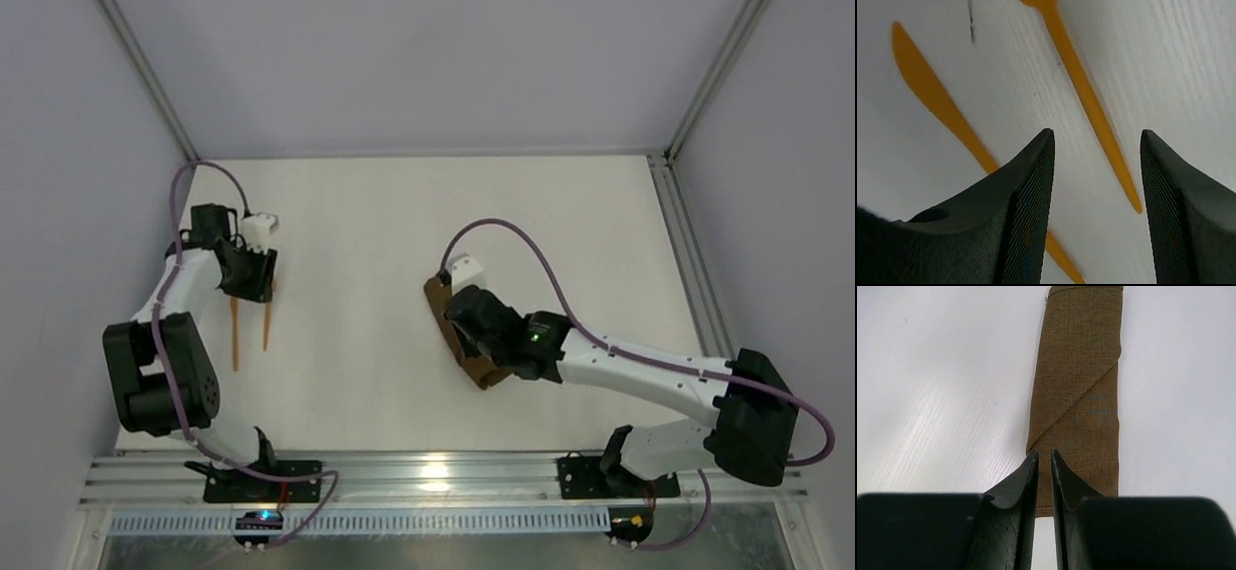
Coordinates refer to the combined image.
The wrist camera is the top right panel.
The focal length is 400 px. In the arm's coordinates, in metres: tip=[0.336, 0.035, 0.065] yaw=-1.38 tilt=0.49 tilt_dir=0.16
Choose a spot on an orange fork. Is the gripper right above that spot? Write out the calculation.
Orange fork: at (1045, 11)
Spot straight below the gripper: (1094, 84)
Error right in the picture: about -0.022 m
Error up in the picture: about 0.037 m
Picture right, in the arm's axes = (cos(yaw), sin(yaw)) = (cos(-1.38), sin(-1.38)) = (0.190, -0.982)
Picture up, in the arm's axes = (-sin(yaw), cos(yaw)) = (0.982, 0.190)
Move = error right * picture right + error up * picture up = -0.022 * (0.190, -0.982) + 0.037 * (0.982, 0.190) = (0.032, 0.029) m
Goal = tip + move = (0.336, 0.035) + (0.032, 0.029) = (0.368, 0.064) m
Length of the move = sqrt(0.032^2 + 0.029^2) = 0.043 m
Lined up (within 0.02 m)? 0.043 >= 0.02, so no
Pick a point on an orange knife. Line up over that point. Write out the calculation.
Orange knife: at (929, 88)
Spot straight below the gripper: (1094, 84)
Error right in the picture: about -0.083 m
Error up in the picture: about -0.001 m
Picture right, in the arm's axes = (cos(yaw), sin(yaw)) = (cos(-1.38), sin(-1.38)) = (0.190, -0.982)
Picture up, in the arm's axes = (-sin(yaw), cos(yaw)) = (0.982, 0.190)
Move = error right * picture right + error up * picture up = -0.083 * (0.190, -0.982) + (-0.001) * (0.982, 0.190) = (-0.017, 0.081) m
Goal = tip + move = (0.336, 0.035) + (-0.017, 0.081) = (0.319, 0.116) m
Length of the move = sqrt((-0.017)^2 + 0.081^2) = 0.083 m
Lined up already (within 0.02 m)? 0.083 >= 0.02, so no
